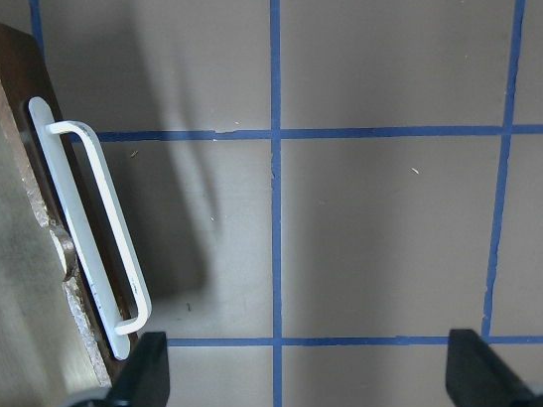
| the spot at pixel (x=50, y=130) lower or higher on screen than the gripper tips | higher |
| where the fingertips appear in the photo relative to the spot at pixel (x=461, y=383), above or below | above |
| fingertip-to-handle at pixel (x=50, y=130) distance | 263 mm |
